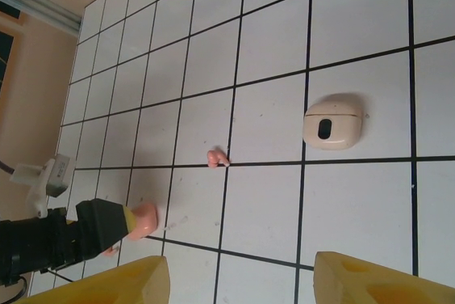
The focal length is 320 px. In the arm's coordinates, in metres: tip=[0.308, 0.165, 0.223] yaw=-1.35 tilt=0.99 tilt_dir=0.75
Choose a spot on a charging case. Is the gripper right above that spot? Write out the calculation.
Charging case: at (332, 123)
Where the gripper would land: (404, 263)
Gap right in the picture ≈ -0.032 m
Gap up in the picture ≈ 0.121 m
Picture right, in the arm's axes = (cos(yaw), sin(yaw)) = (cos(-1.35), sin(-1.35)) = (0.219, -0.976)
Picture up, in the arm's axes = (-sin(yaw), cos(yaw)) = (0.976, 0.219)
Move = gap right × picture right + gap up × picture up = -0.032 × (0.219, -0.976) + 0.121 × (0.976, 0.219) = (0.111, 0.058) m
New position = tip + move = (0.308, 0.165) + (0.111, 0.058) = (0.419, 0.223) m
Length of the move = √(0.111² + 0.058²) = 0.125 m
Lined up (within 0.02 m)? 0.125 ≥ 0.02, so no
